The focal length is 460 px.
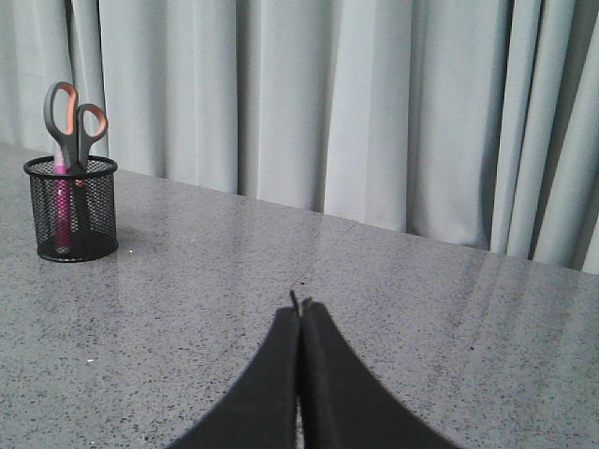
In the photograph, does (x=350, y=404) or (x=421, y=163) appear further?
(x=421, y=163)

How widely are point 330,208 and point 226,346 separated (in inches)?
14.99

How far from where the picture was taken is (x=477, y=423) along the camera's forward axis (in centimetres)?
31.7

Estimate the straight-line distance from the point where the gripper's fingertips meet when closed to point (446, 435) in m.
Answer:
0.237

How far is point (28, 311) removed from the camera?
0.395 metres

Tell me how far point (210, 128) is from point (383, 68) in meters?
0.296

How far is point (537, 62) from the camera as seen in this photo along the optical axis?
573 millimetres

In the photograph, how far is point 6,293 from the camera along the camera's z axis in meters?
0.417

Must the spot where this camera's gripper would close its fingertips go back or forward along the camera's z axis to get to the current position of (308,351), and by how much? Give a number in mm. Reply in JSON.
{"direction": "back", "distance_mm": 26}

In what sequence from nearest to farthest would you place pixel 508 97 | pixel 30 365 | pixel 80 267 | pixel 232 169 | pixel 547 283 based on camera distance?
1. pixel 30 365
2. pixel 80 267
3. pixel 547 283
4. pixel 508 97
5. pixel 232 169

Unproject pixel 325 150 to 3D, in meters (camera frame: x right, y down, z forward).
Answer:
(0.035, -0.102, 0.723)

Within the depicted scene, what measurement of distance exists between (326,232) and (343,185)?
0.094 meters

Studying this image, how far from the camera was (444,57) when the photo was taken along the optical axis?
24.68 inches

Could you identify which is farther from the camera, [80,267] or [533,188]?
[533,188]

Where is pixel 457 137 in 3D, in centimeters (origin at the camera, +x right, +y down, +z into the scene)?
(21.5, -10.7, 64.2)

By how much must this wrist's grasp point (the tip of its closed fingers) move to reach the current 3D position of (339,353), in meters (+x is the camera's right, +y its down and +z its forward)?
(0.006, -0.005, -0.029)

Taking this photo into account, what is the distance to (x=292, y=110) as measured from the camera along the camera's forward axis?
0.698 meters

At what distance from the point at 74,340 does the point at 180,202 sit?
0.358 metres

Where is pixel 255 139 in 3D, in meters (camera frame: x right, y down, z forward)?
(-0.077, -0.123, 0.752)

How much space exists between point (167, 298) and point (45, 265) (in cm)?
14.6

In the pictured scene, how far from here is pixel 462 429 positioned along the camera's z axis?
31.0cm

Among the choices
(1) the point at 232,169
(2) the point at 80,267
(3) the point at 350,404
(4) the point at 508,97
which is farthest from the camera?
(1) the point at 232,169

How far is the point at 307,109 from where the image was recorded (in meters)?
0.699

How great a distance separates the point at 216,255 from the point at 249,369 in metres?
0.458

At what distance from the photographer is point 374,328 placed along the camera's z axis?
417 mm

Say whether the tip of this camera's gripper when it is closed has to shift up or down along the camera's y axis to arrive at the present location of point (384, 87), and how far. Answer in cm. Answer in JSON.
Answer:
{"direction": "up", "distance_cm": 20.4}

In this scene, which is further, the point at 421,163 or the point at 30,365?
the point at 421,163
